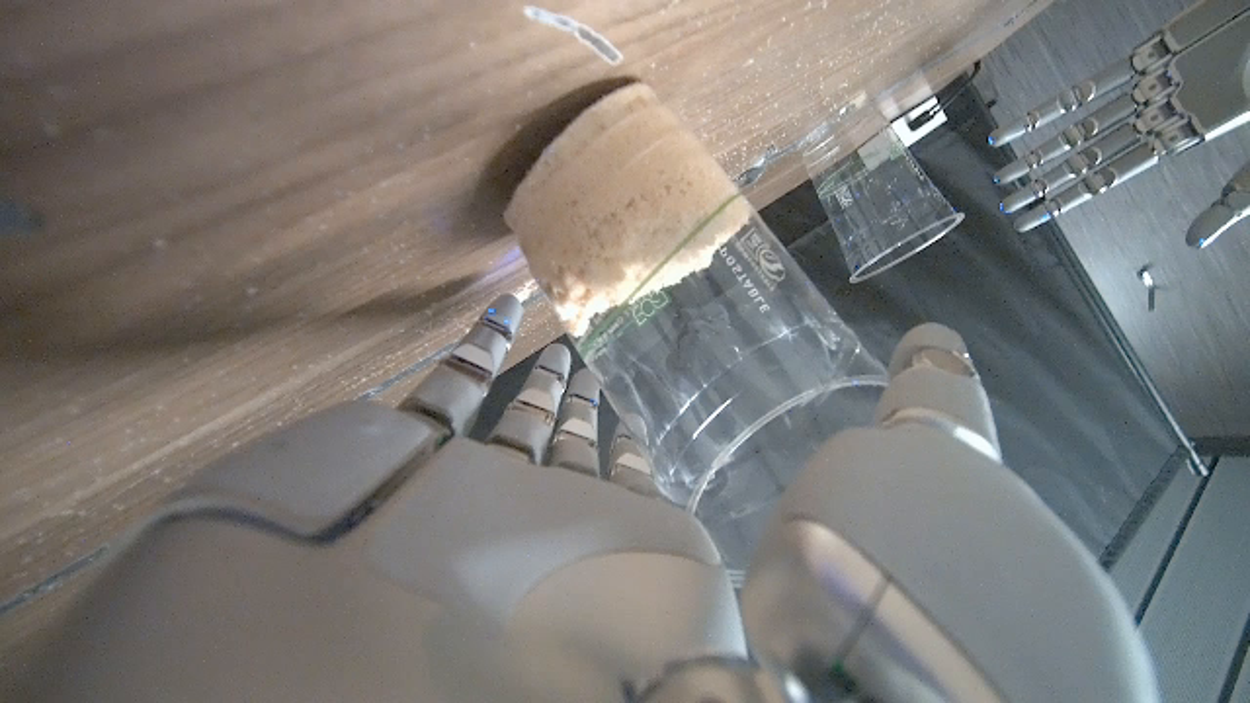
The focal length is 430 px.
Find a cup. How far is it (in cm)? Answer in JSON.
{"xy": [891, 213], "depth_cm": 36.1}
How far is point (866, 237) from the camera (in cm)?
38.1
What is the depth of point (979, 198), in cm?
84.7
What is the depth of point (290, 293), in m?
0.116
